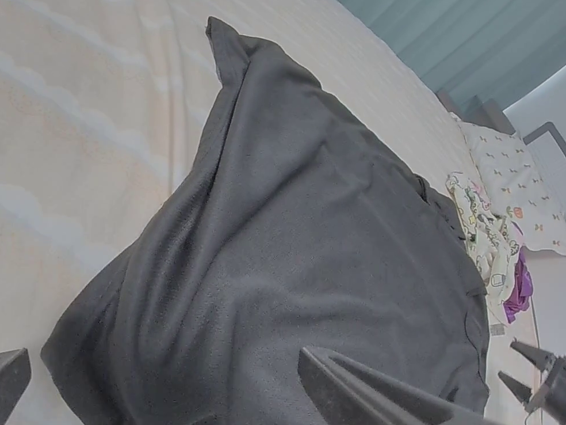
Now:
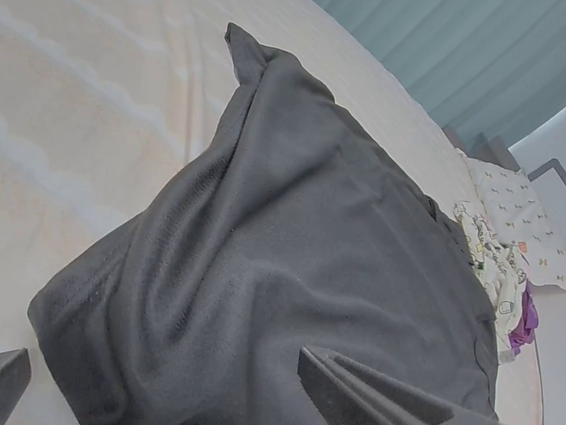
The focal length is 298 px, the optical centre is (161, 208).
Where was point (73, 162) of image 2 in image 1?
[63, 204]
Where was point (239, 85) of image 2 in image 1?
[222, 87]
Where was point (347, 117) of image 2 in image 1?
[333, 103]
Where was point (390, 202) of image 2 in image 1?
[378, 189]
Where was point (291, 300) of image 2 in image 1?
[273, 310]
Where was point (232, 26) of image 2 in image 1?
[213, 20]
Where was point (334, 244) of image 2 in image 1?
[318, 246]
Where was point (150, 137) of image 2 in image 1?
[134, 164]
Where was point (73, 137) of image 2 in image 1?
[61, 178]
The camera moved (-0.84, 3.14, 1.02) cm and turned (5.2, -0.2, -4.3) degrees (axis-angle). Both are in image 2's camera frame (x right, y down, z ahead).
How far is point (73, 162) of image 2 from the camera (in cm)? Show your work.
In image 1: (63, 204)
Lens distortion: small
Corrected for the turn = (63, 204) rotated by (-5.2, 0.2, 4.3) degrees = (64, 224)
Parallax in y = 224 - 162 = 62 px
Pixels from centre = 224 - 208 = 16 px
Depth = (focal length * move down - pixels from centre * move ahead) / parallax = (298 * 3.14 - 16 * 1.02) / 62 = (935.72 - 16.32) / 62 = 919.4 / 62 = 14.8 cm
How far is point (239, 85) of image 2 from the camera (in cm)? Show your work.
In image 1: (222, 87)
Lens distortion: too large to triangulate
Depth: about 26.0 cm
